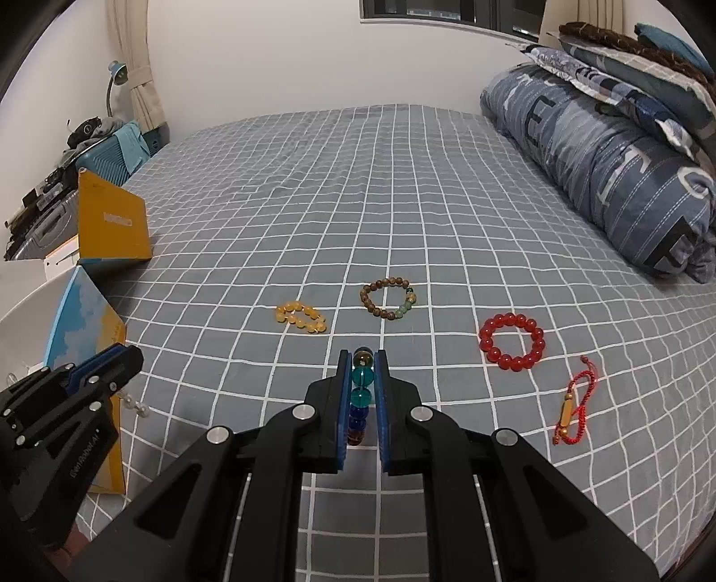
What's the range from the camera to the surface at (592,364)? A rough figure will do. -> 21 cm
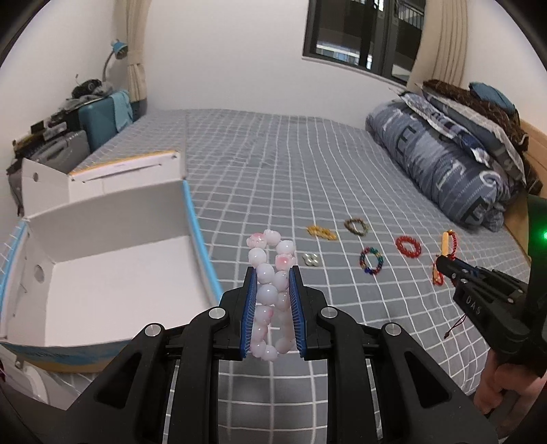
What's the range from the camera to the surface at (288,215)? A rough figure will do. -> 47 cm
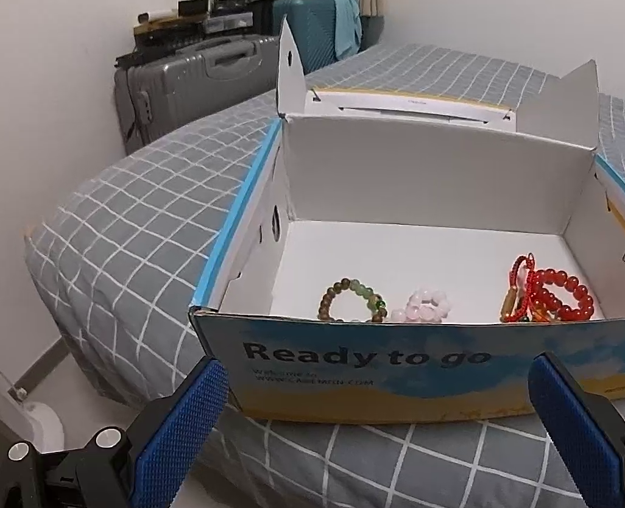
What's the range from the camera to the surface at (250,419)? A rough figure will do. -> 26 cm
